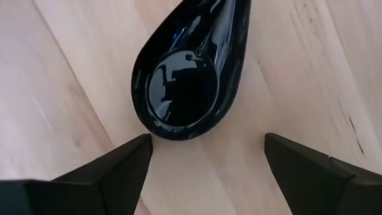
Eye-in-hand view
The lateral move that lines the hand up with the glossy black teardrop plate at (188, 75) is 12 millimeters left.
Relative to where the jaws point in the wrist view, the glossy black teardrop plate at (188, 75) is 38 millimeters up.
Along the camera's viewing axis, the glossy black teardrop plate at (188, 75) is 96 millimeters out.
